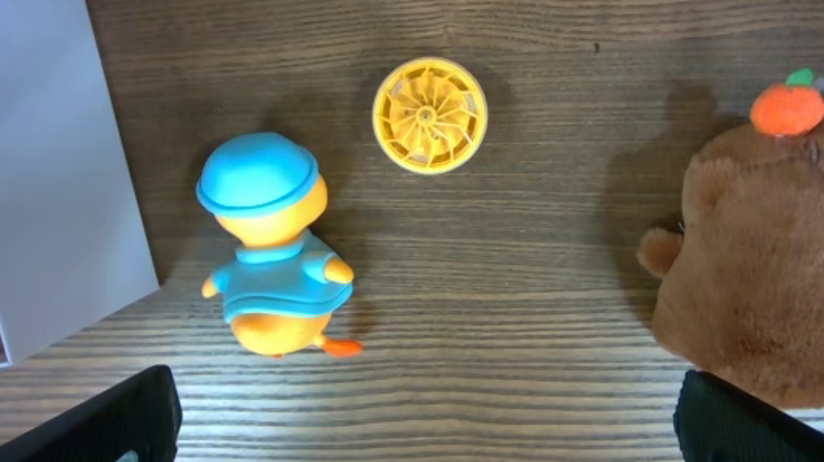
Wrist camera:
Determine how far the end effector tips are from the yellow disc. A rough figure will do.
Estimated at 0.15 meters.

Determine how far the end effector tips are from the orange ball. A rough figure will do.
Estimated at 0.18 meters.

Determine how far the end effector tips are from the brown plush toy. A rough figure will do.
Estimated at 0.15 meters.

